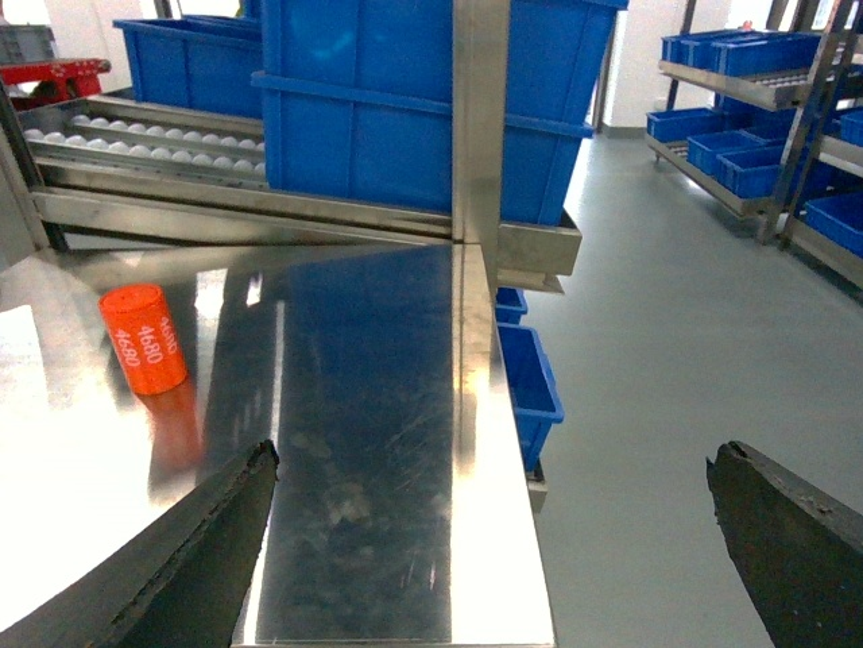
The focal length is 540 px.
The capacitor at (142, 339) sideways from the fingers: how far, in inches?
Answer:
10.0 to the left
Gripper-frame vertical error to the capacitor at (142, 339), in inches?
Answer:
5.9 down
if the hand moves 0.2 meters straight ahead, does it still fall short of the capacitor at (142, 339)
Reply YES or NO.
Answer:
YES.
